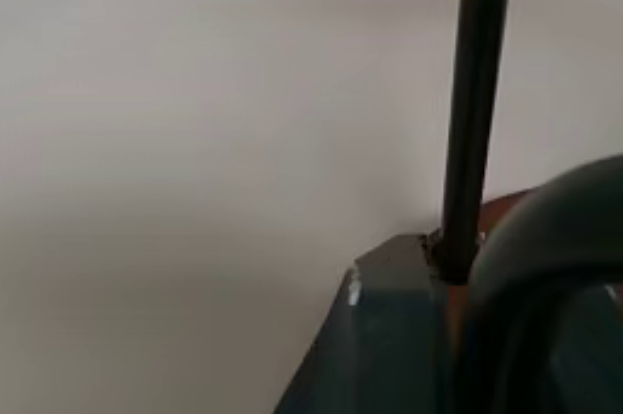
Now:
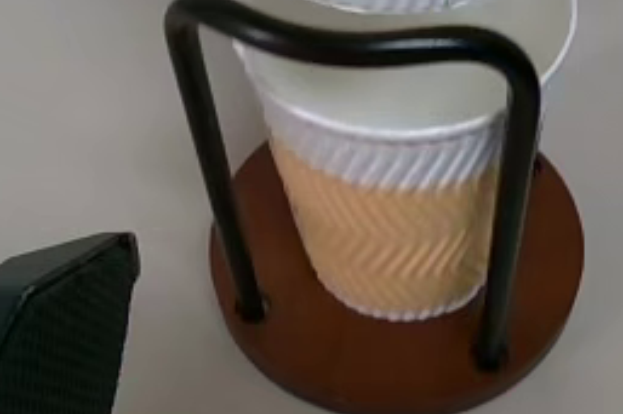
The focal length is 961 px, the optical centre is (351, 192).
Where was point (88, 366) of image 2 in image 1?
on the gripper
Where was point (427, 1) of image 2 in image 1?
moved
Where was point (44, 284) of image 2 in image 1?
on the gripper
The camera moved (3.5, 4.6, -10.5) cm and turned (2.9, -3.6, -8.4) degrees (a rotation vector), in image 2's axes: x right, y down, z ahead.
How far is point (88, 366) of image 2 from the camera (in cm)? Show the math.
Match in image 1: it moves with the camera, so can't triangulate
Depth ~ 8.9 cm
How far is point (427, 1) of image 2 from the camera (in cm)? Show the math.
Match in image 1: it moved, so can't triangulate
Depth ~ 16.5 cm
